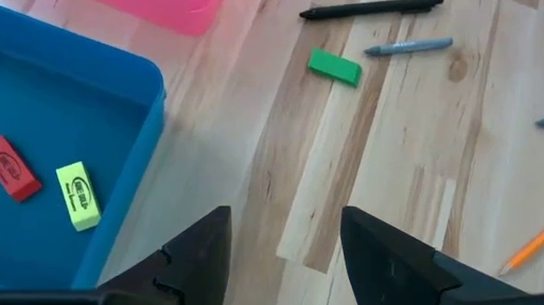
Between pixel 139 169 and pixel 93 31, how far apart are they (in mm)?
137

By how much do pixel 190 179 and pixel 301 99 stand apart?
0.389ft

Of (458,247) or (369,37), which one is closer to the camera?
(458,247)

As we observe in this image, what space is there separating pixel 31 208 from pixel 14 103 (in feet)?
0.284

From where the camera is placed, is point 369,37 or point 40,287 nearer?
point 40,287

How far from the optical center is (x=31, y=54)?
0.884 feet

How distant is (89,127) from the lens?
0.271m

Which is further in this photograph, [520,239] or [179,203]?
[520,239]

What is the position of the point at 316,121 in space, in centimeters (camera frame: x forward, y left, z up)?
(30.2, -3.8, 2.7)

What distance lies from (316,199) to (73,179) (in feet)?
0.624

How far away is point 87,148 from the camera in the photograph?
26.7 centimetres

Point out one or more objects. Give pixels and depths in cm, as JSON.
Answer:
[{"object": "yellow-green eraser", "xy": [76, 195], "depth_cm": 25.0}, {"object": "red eraser", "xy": [10, 166], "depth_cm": 24.7}]

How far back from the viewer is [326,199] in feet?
0.941

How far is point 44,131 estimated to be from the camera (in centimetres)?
26.5

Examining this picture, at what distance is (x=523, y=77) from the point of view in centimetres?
34.2

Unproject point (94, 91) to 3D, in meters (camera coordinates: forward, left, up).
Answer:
(0.278, 0.146, 0.050)

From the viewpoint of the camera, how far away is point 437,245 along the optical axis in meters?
0.291

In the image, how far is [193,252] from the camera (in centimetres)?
7.2
